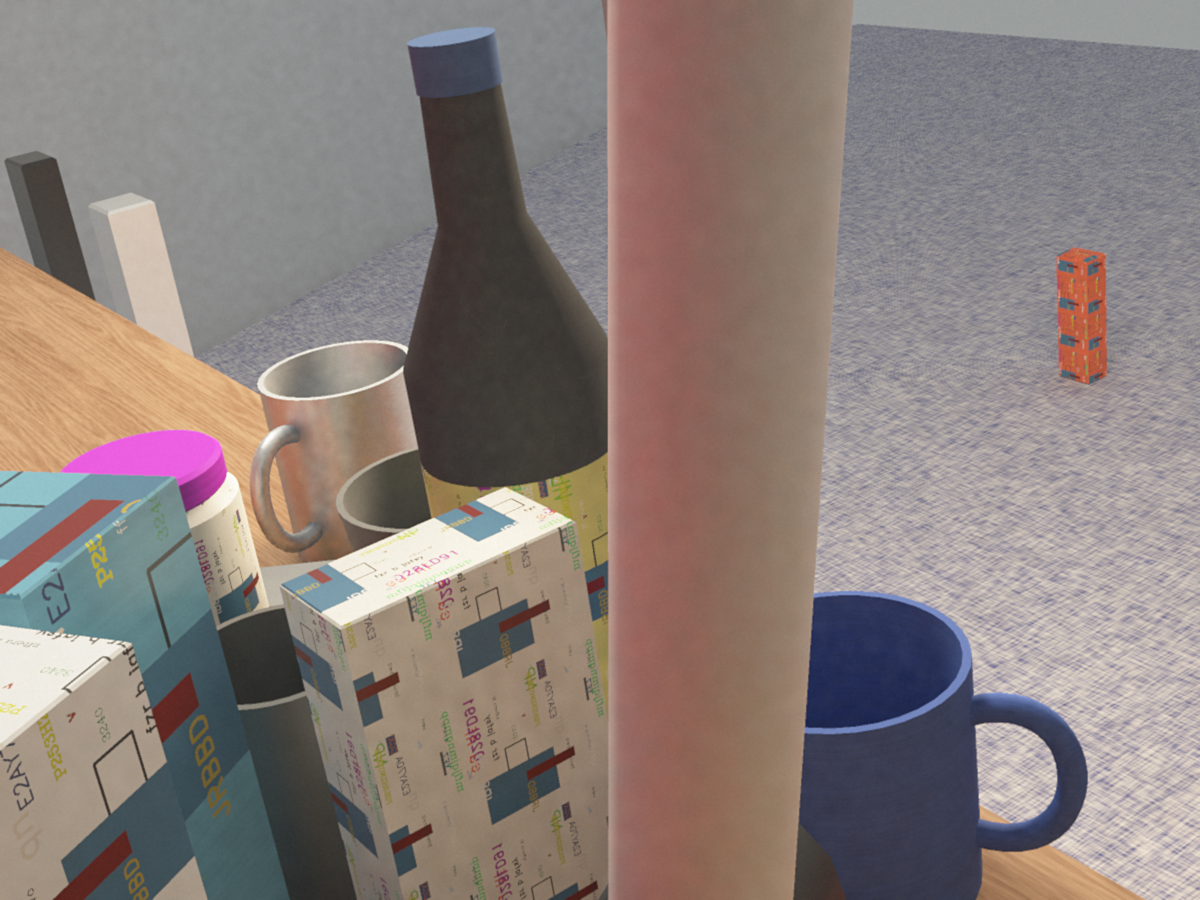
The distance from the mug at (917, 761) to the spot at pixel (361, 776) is 18 centimeters.
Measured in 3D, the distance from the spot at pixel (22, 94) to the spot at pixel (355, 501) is 301 centimeters.
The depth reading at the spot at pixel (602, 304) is 386 centimeters.
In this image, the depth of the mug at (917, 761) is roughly 52 centimeters.
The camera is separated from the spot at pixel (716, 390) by 29 centimeters.
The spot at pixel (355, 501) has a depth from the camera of 71 centimeters.
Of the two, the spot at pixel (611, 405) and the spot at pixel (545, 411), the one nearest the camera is the spot at pixel (611, 405).
